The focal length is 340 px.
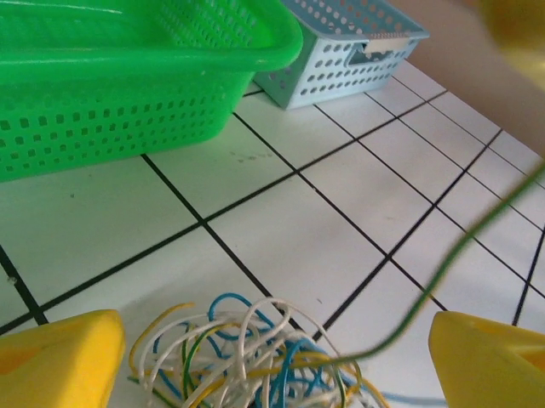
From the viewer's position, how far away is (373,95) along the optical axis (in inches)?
16.85

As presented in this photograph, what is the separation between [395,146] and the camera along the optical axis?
36.5 cm

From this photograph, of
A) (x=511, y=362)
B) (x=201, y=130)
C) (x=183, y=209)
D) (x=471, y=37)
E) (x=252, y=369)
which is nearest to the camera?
(x=511, y=362)

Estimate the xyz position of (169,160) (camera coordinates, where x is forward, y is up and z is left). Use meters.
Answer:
(0.245, 0.033, 0.074)

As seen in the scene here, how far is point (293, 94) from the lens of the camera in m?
0.321

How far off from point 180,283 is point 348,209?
0.487ft

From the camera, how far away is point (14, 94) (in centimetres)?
14.0

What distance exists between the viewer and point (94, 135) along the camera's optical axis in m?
0.187

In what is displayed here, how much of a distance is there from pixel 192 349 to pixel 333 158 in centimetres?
21.4

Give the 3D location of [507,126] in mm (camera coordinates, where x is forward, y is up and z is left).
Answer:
(542, 130, -386)

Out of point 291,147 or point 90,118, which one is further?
point 291,147

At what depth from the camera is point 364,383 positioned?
0.183 metres

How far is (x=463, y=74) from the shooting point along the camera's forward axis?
0.560 meters

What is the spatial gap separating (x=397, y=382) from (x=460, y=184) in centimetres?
24.7

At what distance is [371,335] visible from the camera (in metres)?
0.208

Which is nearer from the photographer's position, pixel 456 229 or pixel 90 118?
pixel 90 118

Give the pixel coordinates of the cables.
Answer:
(255, 357)

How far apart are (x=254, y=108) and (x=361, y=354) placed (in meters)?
0.231
